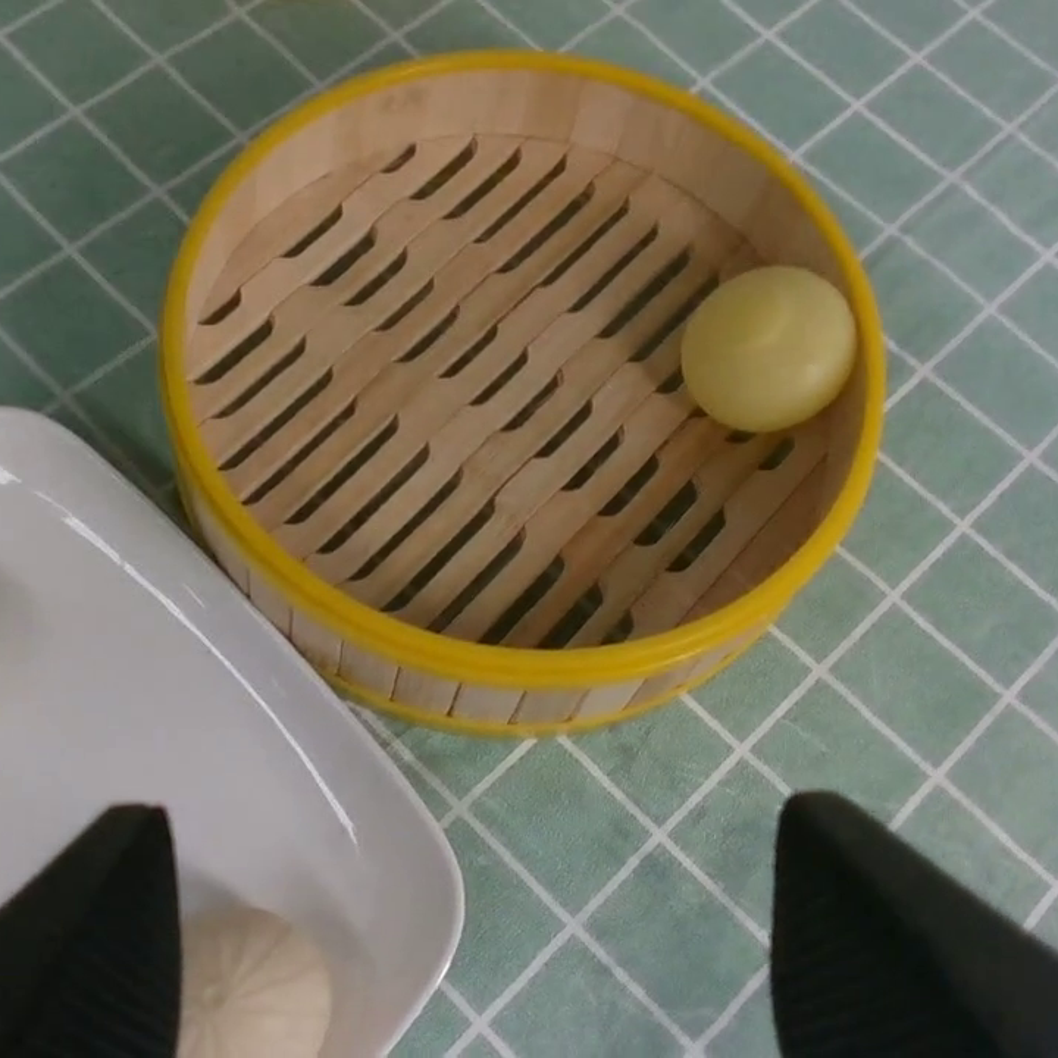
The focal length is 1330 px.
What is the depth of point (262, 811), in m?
0.40
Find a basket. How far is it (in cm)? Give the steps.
Pixel: (510, 538)
Edges: (267, 131), (765, 628)
Apparent size = sqrt((765 - 267)^2 + (628 - 131)^2) = 704 px
Actual size: about 22.5 cm
Depth = focal length * actual size / apparent size = 1330 * 22.5 / 704 = 42.5 cm
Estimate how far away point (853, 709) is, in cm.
43.7
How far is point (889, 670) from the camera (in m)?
0.44
